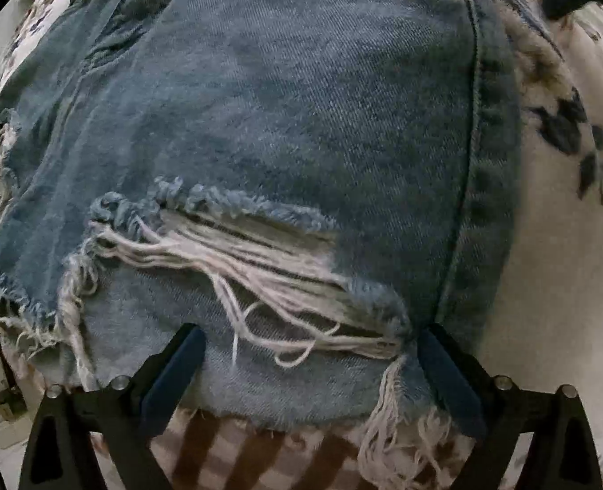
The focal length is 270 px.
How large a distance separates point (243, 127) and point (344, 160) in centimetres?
5.8

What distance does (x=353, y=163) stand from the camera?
122 millimetres

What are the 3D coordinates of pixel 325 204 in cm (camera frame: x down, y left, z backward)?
(-1.9, -1.1, -12.4)

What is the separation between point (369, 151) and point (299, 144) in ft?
0.11

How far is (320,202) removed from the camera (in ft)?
0.41

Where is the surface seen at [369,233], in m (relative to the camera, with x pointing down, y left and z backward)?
(-0.005, -0.031, -0.122)

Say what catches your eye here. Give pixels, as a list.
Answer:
- brown checked cloth [273,469]
- frayed tear [237,252]

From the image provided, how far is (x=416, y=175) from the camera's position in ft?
0.39

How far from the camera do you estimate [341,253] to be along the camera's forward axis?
0.408 ft

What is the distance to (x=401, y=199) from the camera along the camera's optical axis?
0.392 ft

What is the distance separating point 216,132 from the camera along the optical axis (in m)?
0.14

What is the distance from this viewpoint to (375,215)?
4.79 inches

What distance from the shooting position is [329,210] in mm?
124
